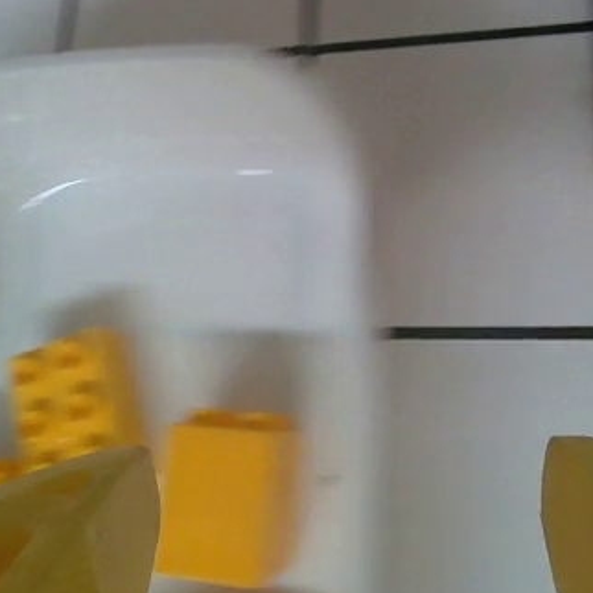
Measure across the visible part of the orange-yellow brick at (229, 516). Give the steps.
Actual size ~ 4.3 cm
Opposite edges: (222, 585), (240, 413)
Apparent size = sqrt((240 - 222)**2 + (585 - 413)**2) = 173 px
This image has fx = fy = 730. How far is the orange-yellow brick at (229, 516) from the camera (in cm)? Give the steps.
Distance from the camera = focal length * actual size / apparent size = 730 * 4.3 / 173 = 18.1 cm
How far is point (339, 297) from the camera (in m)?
0.228
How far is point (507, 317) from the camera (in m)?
0.218
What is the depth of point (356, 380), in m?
0.221
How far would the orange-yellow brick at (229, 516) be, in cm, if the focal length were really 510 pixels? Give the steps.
Distance from the camera = focal length * actual size / apparent size = 510 * 4.3 / 173 = 12.7 cm
